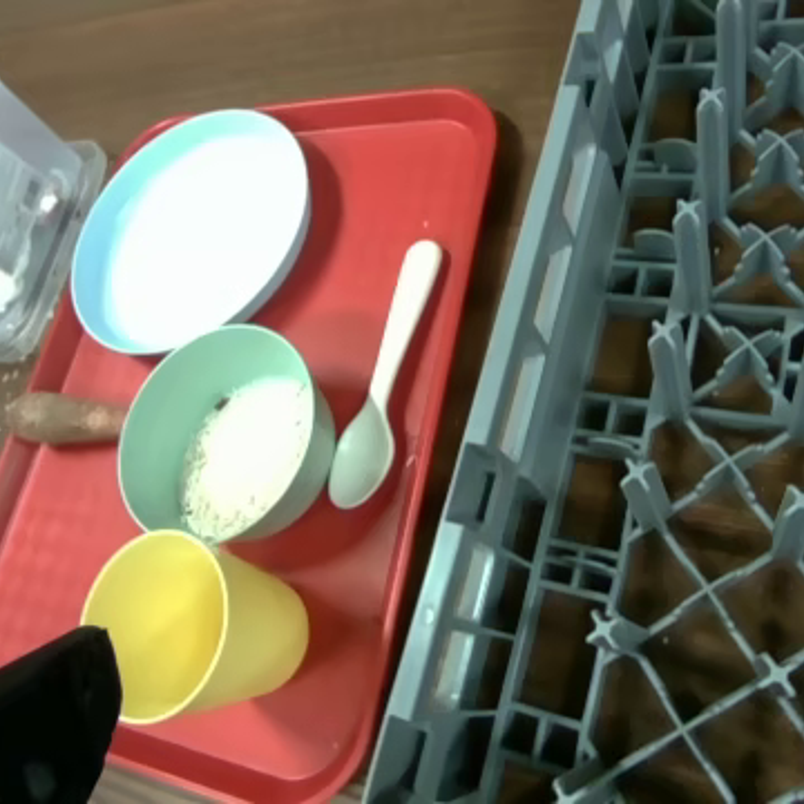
jaw alignment to the red serving tray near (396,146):
left: 4.5 cm, up: 2.7 cm
estimated depth of the rice:
40.4 cm
the rice left-right relation to gripper:
left
forward gap from the fingertips along the approach axis to the red serving tray:
41.4 cm
